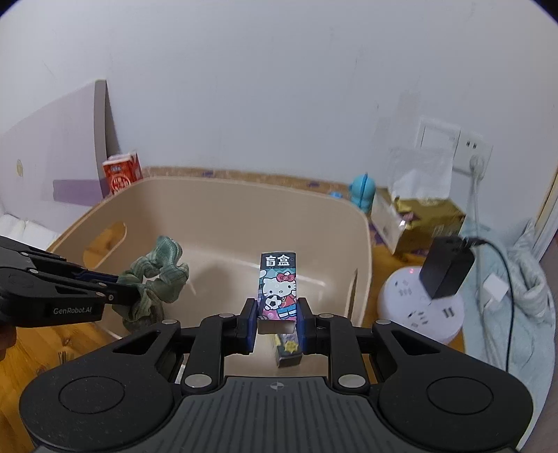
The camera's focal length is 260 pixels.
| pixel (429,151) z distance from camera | 33.4cm |
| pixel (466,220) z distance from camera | 46.4cm |
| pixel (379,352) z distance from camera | 7.9cm |
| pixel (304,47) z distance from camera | 37.9cm |
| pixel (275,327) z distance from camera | 13.2cm |
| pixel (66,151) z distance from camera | 59.4cm |
